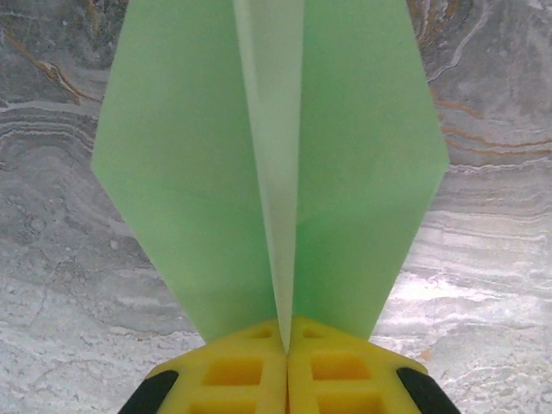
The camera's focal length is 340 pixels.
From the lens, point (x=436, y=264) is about 4.6 in away.
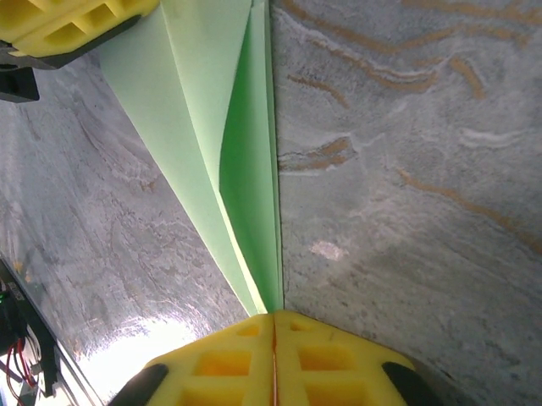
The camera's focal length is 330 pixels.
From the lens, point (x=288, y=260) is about 3.5 in away.
